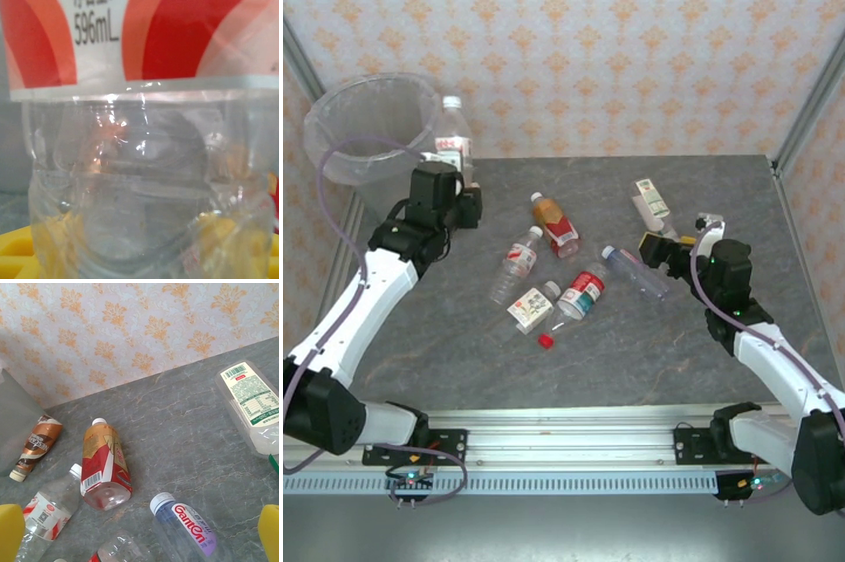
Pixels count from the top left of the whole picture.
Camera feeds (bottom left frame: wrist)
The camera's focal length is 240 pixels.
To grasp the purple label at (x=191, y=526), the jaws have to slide right.
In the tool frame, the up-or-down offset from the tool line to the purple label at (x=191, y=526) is 0.12 metres down.
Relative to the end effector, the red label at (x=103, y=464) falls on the left.
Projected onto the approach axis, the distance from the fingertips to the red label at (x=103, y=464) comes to 0.22 metres.
